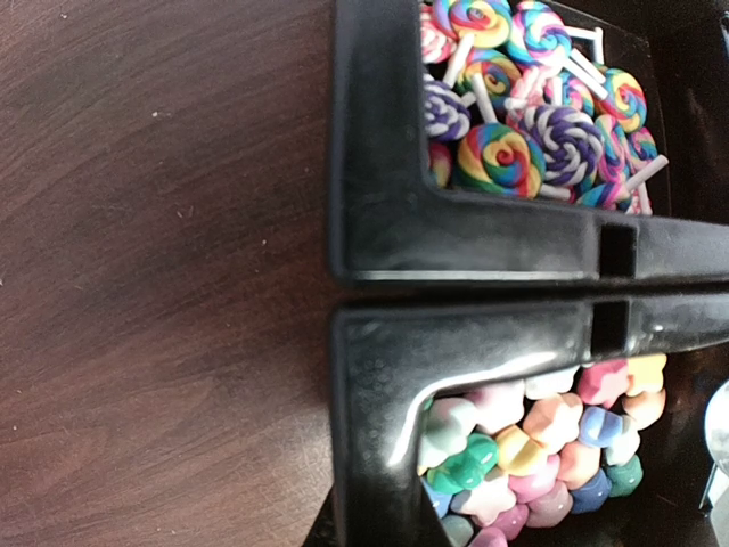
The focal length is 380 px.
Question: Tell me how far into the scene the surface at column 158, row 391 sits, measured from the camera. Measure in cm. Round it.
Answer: 17 cm

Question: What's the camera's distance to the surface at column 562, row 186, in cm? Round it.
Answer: 12 cm

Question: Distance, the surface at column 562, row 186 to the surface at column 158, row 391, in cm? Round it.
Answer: 20 cm

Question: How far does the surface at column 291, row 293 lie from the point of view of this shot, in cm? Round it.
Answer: 18 cm

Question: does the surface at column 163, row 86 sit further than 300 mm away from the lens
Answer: no

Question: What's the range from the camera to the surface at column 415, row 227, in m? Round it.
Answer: 0.04 m

